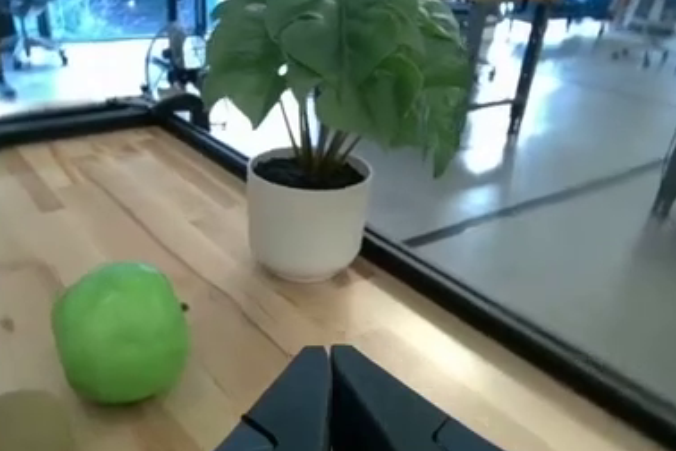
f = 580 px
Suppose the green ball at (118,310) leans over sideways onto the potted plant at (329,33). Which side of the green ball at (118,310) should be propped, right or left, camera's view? right
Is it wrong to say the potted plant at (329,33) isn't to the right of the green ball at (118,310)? yes
